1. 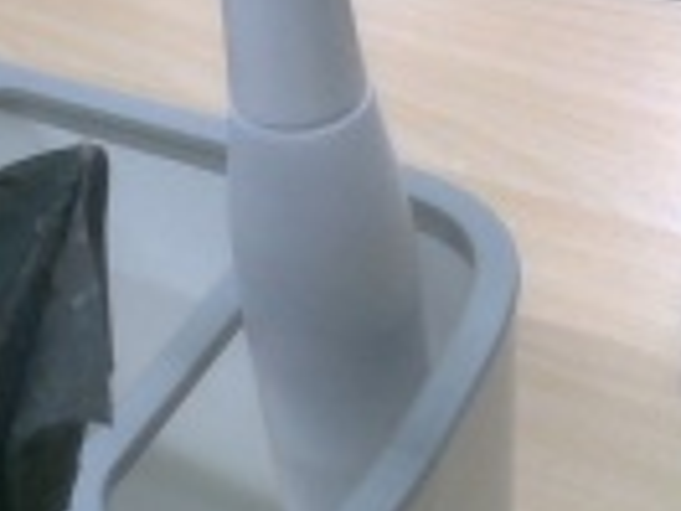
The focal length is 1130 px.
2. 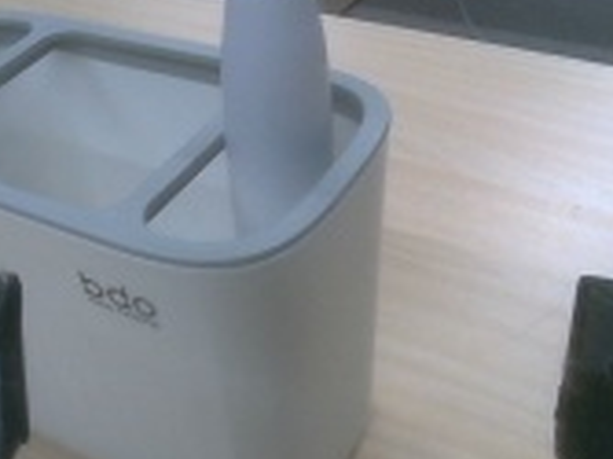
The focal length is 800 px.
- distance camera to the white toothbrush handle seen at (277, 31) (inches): 6
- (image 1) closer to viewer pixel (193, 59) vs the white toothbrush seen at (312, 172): white toothbrush seen at (312, 172)
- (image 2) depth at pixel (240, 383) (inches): 7
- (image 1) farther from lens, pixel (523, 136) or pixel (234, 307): pixel (523, 136)
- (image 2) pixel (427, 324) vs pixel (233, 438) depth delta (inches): 4
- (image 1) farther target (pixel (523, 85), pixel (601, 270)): pixel (523, 85)
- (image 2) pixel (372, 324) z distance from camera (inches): 9
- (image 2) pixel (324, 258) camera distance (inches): 7
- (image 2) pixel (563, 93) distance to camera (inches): 16
